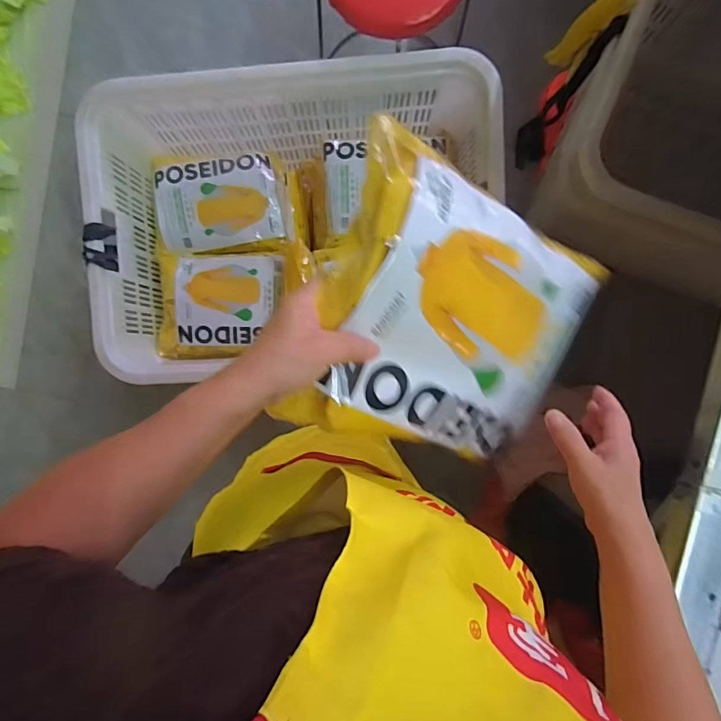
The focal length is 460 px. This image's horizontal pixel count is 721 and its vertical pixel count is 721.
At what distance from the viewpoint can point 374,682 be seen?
171 millimetres

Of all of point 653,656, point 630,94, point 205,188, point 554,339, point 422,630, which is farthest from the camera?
point 630,94

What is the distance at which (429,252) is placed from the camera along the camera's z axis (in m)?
0.346

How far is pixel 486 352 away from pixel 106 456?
0.311 m

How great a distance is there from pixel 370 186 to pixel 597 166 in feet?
2.147

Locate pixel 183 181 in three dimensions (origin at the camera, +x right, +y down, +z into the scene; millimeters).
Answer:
(-405, -406, 1042)

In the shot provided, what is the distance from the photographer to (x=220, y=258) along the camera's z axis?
1.034 m

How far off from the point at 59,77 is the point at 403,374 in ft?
4.773

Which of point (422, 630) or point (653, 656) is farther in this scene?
point (653, 656)

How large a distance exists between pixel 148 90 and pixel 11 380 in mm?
936

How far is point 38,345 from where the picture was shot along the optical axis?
130.3cm

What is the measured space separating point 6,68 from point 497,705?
5.688 ft

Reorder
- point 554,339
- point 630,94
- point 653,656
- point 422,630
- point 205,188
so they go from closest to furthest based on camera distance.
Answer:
1. point 422,630
2. point 653,656
3. point 554,339
4. point 205,188
5. point 630,94

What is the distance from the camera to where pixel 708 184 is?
112.6 cm

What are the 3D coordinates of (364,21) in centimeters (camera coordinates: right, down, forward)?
(0.4, -58.9, 82.9)

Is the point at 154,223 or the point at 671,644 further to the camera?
the point at 154,223

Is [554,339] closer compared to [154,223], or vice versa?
[554,339]

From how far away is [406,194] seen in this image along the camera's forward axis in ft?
1.101

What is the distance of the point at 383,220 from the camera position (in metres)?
0.340

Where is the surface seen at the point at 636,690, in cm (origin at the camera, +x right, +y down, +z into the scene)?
(20.0, 24.1, 33.1)

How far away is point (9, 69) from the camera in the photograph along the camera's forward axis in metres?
1.232

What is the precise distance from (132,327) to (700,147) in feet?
4.427

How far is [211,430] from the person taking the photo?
314 millimetres
